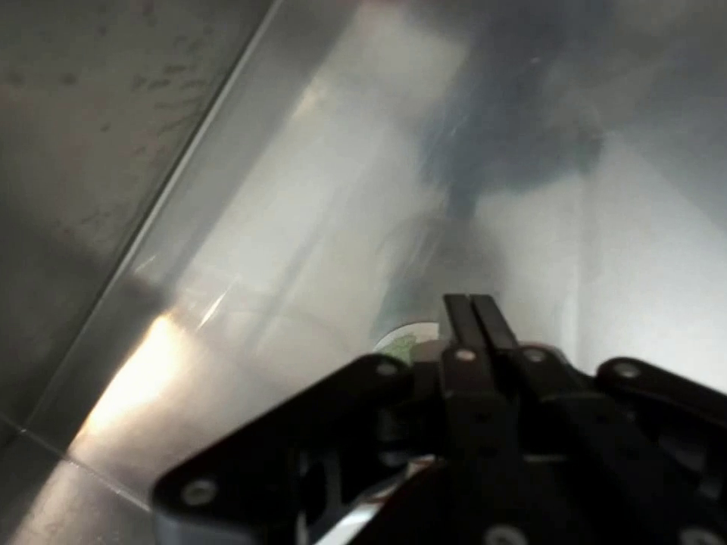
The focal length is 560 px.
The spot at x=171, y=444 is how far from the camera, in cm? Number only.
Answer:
30.4
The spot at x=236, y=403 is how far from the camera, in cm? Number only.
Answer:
28.5
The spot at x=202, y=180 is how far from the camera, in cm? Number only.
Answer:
23.4
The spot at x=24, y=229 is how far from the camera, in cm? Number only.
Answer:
14.0
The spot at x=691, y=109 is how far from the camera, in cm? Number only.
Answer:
19.5
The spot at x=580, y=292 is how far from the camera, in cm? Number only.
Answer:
23.1
